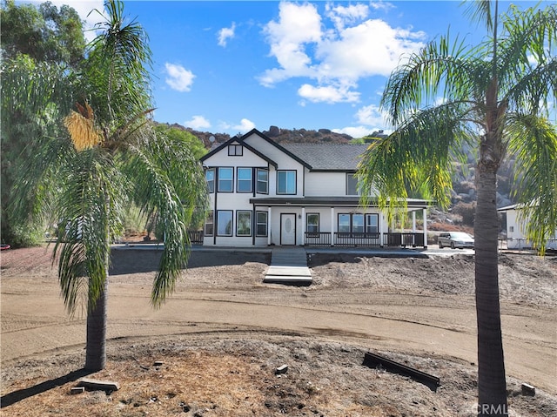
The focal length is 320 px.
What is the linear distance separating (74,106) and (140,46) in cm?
152

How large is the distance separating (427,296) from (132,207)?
1082 cm

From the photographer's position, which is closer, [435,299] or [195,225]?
[195,225]

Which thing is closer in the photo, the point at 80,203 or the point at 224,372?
the point at 80,203

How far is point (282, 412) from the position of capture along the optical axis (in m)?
4.30

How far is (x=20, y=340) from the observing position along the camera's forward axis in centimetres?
716

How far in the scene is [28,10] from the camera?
55.8 feet

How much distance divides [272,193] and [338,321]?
1529cm

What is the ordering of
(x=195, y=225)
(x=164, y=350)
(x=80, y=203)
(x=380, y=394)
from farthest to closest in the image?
1. (x=195, y=225)
2. (x=164, y=350)
3. (x=380, y=394)
4. (x=80, y=203)

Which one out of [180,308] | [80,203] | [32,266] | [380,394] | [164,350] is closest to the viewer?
[80,203]

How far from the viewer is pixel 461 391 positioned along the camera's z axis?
507 centimetres

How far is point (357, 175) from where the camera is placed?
587 centimetres

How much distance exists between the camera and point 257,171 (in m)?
22.9

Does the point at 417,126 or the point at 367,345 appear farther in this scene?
the point at 367,345

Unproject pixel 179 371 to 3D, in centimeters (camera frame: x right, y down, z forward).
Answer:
(-167, 275, 542)

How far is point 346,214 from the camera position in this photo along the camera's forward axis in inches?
911

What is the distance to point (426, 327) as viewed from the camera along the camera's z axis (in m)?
8.38

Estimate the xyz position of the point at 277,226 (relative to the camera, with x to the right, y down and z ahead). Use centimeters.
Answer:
(-9, 133, 2333)

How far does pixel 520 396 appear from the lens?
16.3 ft

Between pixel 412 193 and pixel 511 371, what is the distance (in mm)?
3723

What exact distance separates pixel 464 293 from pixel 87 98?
44.0 feet

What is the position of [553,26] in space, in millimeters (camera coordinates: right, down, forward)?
(3542, -2339, 4133)

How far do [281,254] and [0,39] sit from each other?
17.0 m
